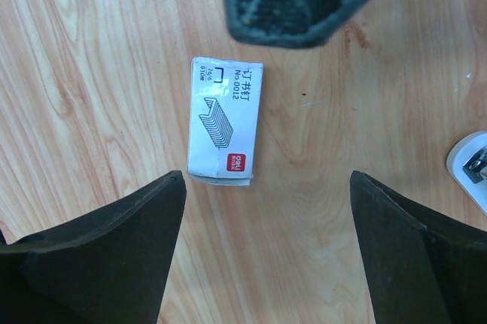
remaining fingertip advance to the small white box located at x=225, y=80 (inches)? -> 1.2 inches.
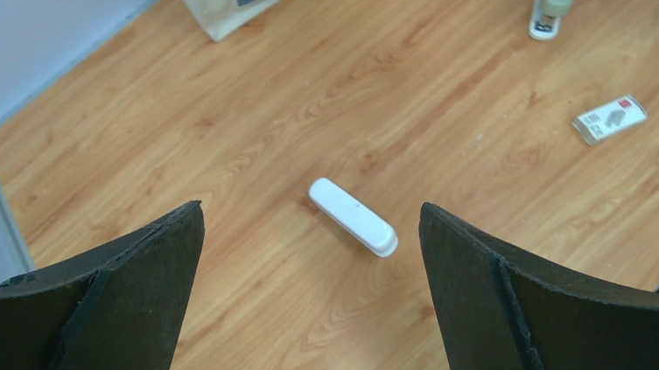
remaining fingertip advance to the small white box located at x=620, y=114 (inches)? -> 8.0 inches.
